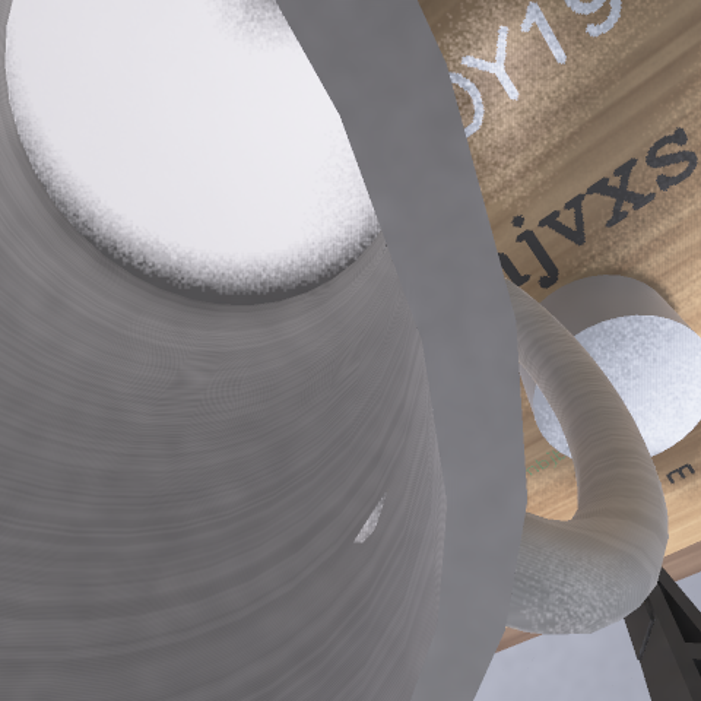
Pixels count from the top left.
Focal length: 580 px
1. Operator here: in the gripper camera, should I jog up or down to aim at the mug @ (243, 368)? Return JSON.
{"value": "up"}
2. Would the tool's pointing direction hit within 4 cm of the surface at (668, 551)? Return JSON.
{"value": false}
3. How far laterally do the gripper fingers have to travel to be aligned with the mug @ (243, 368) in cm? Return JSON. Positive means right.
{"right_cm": -3.5}
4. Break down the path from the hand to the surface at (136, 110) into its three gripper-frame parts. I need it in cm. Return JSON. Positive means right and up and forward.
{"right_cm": -5.9, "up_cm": 9.3, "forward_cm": 3.5}
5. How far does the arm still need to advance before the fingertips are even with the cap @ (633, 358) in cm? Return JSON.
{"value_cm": 1.9}
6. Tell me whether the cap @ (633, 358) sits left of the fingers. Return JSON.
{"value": false}
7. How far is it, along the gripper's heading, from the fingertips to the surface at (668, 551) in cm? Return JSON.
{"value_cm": 3.9}
